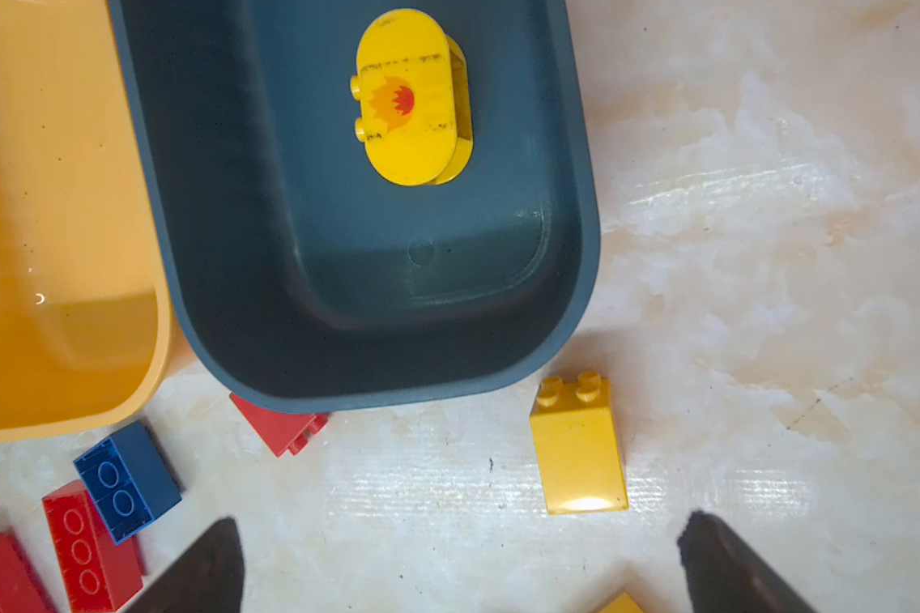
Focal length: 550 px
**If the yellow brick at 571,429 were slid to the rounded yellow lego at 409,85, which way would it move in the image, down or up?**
up

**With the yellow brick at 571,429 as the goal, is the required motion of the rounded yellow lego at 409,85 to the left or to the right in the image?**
right

